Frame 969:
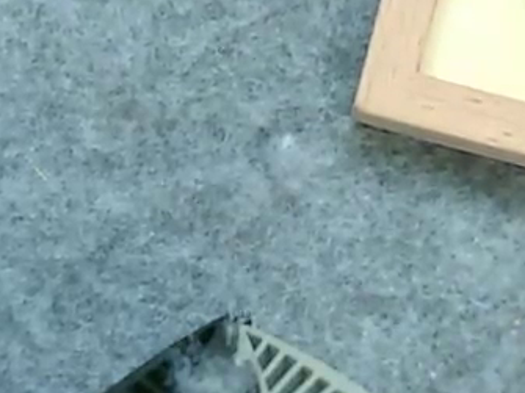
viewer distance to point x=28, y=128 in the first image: 138 mm
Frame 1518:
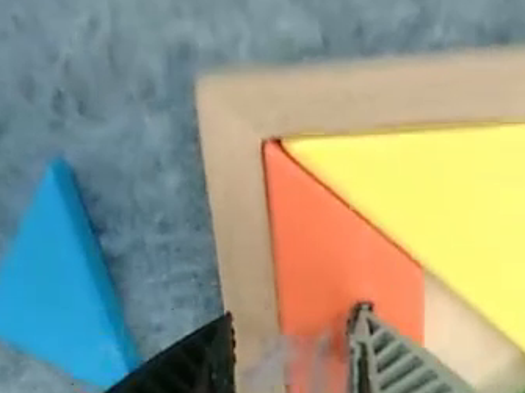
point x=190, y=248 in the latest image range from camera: 130 mm
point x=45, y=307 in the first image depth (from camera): 134 mm
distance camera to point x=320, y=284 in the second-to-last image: 131 mm
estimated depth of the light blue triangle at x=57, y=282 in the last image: 123 mm
